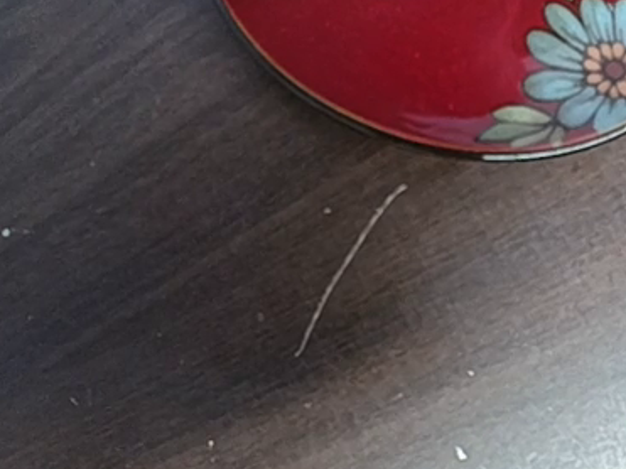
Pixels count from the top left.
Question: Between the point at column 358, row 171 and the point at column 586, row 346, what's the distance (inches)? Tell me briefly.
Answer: Somewhere around 3.2 inches.

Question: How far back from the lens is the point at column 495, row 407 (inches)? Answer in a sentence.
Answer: I'd say 5.8 inches.

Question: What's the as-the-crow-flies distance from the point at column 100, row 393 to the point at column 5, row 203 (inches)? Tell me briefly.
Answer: ~2.6 inches

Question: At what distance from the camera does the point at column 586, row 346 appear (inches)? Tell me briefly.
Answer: About 5.8 inches from the camera.

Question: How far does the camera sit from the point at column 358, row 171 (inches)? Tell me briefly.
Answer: About 6.0 inches from the camera.

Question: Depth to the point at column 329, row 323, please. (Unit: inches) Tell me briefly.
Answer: About 6.0 inches.

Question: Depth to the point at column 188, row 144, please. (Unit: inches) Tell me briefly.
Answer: About 6.2 inches from the camera.

